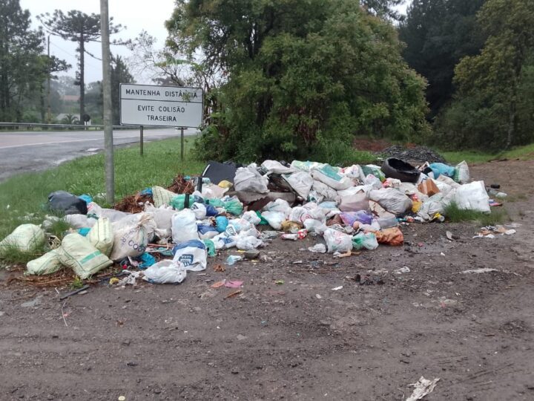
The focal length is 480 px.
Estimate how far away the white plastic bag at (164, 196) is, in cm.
677.7
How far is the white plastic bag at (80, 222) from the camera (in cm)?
575.0
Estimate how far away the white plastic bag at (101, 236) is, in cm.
496.9
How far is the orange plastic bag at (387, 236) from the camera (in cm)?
601.2
